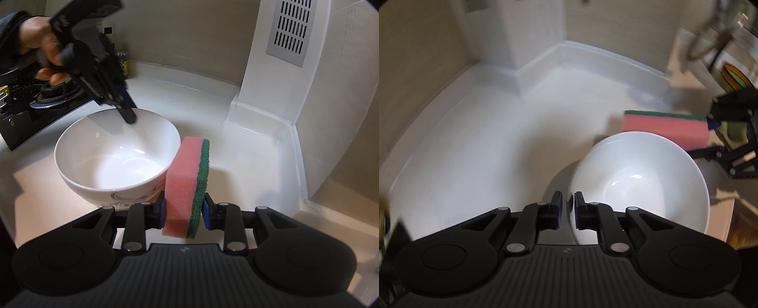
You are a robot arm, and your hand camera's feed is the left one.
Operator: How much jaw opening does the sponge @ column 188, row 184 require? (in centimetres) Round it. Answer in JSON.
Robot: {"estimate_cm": 3}
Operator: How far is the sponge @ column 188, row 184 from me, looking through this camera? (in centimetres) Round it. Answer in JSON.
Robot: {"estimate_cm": 12}
